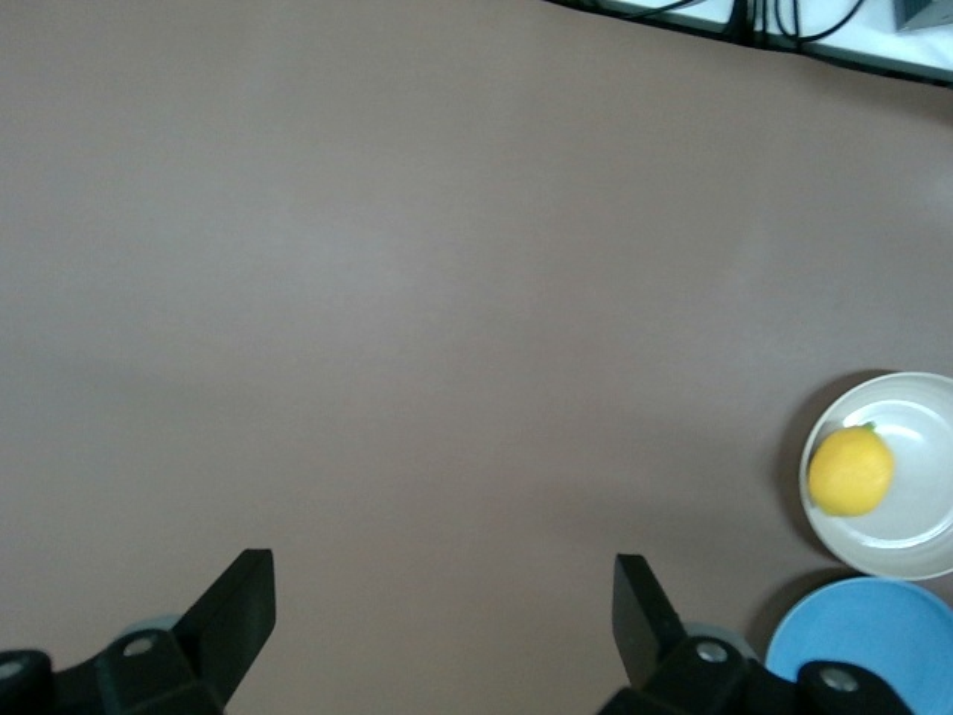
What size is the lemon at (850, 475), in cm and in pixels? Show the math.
True size: about 7.9 cm
Edges: (850, 428), (850, 516)
Apparent size = 516 - 428 = 88 px
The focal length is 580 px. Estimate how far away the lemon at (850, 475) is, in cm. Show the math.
Distance from the camera = focal length * true size / apparent size = 580 * 7.9 / 88 = 52.1 cm
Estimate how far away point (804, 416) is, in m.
0.565
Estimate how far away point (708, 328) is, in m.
0.566
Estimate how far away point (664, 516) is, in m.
0.576
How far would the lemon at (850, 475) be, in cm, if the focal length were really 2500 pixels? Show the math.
Distance from the camera = focal length * true size / apparent size = 2500 * 7.9 / 88 = 224.4 cm
